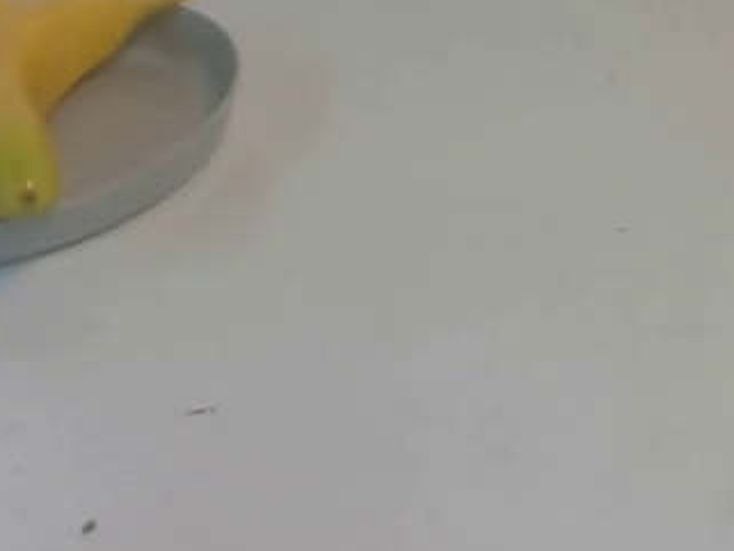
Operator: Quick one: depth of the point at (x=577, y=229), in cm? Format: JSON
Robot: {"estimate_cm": 43.6}
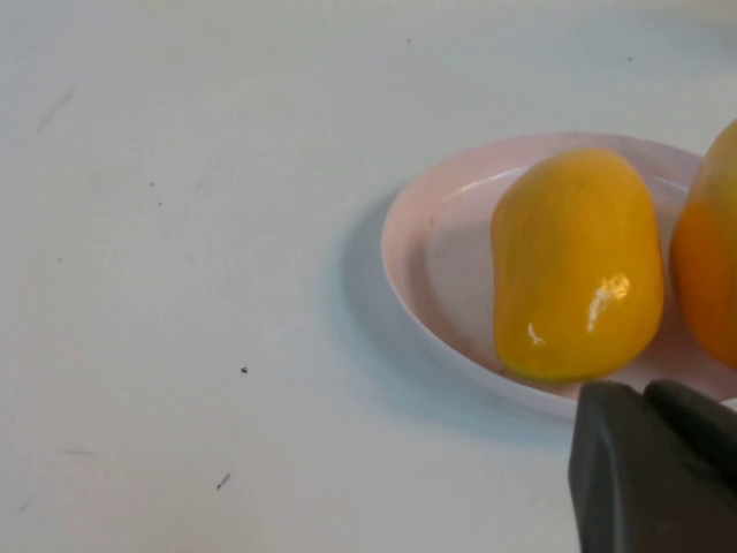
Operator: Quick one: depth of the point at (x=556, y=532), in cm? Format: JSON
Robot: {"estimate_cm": 23.0}
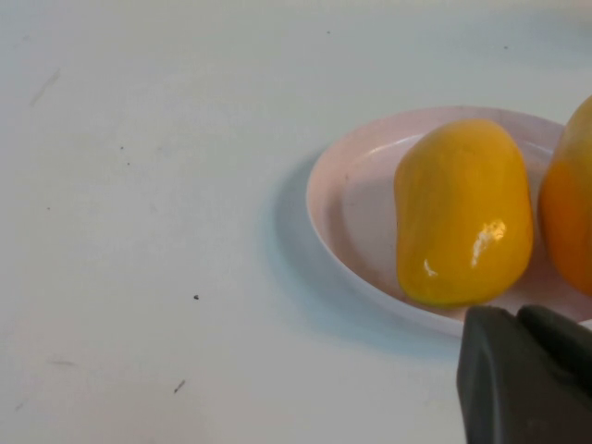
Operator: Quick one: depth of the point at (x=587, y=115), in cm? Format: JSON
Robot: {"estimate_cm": 27.9}
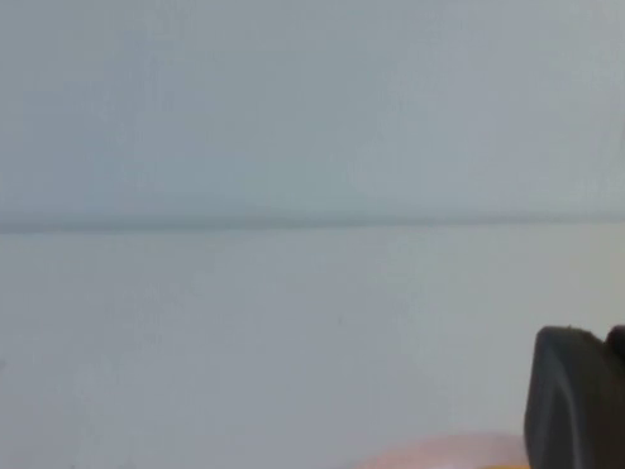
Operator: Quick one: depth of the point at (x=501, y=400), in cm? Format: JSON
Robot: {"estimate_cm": 50.2}
